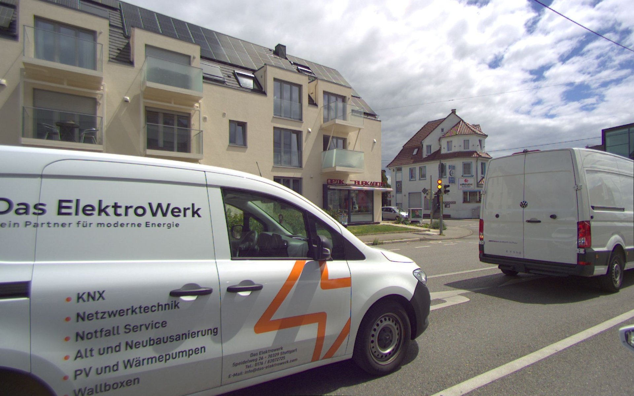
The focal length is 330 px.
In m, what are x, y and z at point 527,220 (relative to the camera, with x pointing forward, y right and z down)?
(6.08, 3.89, 0.36)

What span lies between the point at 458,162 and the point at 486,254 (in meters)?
37.4

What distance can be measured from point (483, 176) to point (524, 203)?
1.01m

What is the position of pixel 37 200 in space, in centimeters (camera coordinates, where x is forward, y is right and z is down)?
(177, -153, 0)

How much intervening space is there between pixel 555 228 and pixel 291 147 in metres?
15.6

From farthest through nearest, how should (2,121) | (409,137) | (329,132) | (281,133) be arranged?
(409,137), (329,132), (281,133), (2,121)

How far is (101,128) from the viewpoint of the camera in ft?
43.1

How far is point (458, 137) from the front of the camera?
4125 centimetres

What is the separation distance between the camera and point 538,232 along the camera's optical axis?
5934mm

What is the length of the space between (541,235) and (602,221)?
3.48ft

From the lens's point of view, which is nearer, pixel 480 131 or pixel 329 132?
pixel 329 132

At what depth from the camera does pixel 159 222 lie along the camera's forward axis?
80.4 inches

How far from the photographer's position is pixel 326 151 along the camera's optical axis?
66.8ft

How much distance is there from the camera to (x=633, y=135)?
3241 cm

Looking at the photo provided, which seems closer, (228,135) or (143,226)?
(143,226)

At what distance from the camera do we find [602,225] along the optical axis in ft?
19.0

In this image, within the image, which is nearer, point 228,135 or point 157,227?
point 157,227

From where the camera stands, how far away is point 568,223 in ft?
18.3

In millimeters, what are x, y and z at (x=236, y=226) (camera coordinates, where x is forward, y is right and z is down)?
(2345, -598, 183)

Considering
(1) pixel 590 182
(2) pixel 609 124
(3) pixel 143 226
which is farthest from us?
(2) pixel 609 124

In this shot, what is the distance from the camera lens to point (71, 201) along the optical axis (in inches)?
71.6

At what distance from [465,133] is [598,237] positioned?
3884 cm

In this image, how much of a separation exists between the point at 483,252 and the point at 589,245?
5.71ft
